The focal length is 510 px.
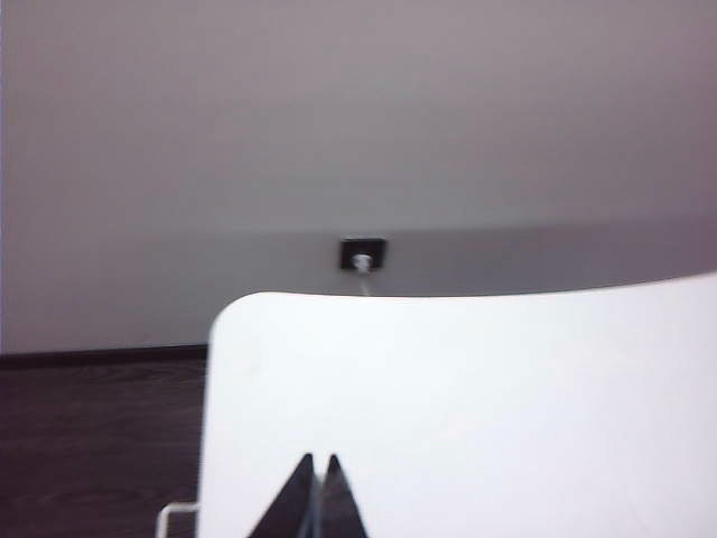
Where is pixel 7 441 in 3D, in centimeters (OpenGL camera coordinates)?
(-80.0, -37.9, -112.7)

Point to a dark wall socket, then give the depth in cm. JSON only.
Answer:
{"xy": [362, 248], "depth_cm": 100.0}

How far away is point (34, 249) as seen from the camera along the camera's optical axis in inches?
36.88

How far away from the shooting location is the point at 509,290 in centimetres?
115.4

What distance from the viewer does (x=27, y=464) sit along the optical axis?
1.098 metres

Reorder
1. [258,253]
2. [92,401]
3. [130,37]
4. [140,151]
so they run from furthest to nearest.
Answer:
[92,401] > [258,253] > [140,151] > [130,37]

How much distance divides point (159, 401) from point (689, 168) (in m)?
1.212

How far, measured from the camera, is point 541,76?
745mm

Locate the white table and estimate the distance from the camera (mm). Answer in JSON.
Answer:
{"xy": [482, 392], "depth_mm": 475}

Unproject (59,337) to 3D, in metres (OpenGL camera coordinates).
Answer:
(-0.703, -0.154, -1.167)

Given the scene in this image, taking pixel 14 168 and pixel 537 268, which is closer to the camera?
pixel 14 168

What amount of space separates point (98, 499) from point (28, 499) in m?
0.144

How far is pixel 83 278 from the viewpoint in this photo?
3.316 feet

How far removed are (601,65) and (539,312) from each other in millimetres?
424

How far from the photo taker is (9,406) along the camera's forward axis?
1.179 m

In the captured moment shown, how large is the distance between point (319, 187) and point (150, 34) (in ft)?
1.101

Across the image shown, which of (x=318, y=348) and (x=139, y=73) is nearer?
(x=318, y=348)

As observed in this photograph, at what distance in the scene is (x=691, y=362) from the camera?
512 mm

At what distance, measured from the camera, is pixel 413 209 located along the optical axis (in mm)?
935
